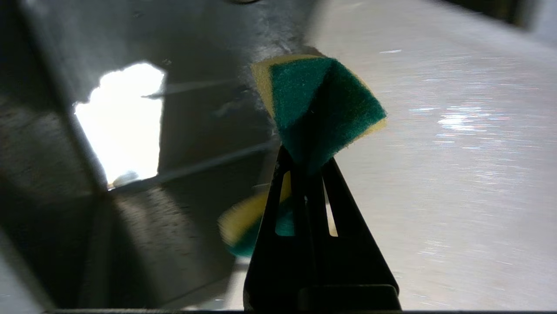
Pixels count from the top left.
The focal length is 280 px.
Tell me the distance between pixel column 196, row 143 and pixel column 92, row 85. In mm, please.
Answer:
149
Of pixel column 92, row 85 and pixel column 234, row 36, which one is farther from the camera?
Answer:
pixel column 234, row 36
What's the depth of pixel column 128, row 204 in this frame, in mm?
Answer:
385
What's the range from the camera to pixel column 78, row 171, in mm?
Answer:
368
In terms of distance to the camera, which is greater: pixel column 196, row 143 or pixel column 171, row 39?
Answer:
pixel column 196, row 143
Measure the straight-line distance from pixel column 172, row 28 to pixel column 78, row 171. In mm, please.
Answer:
223
